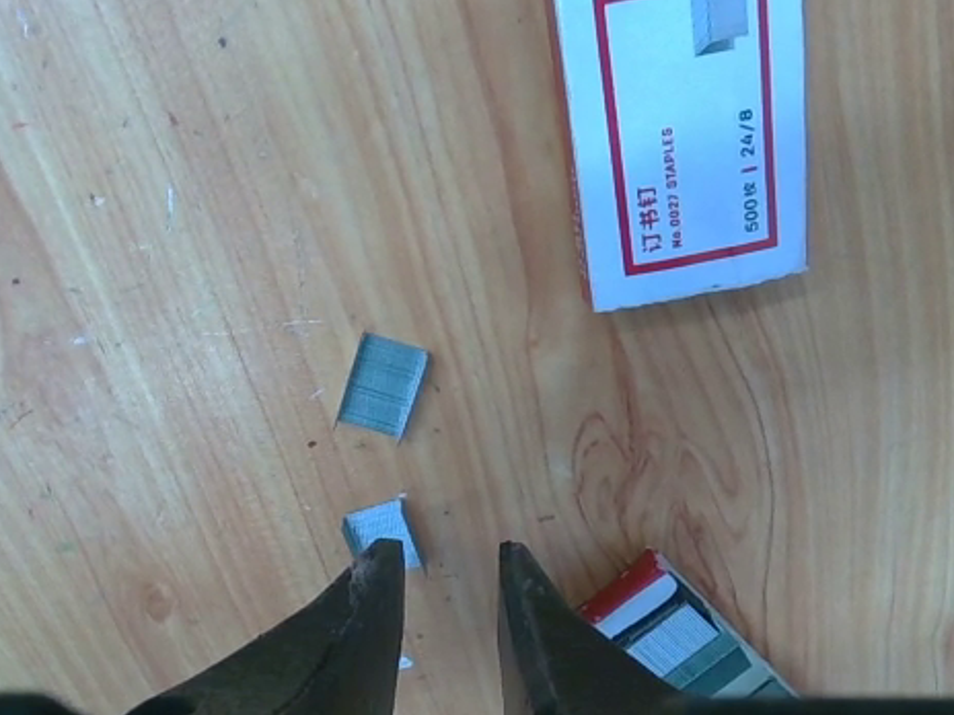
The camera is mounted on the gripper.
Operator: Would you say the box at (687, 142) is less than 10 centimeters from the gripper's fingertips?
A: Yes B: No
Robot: A
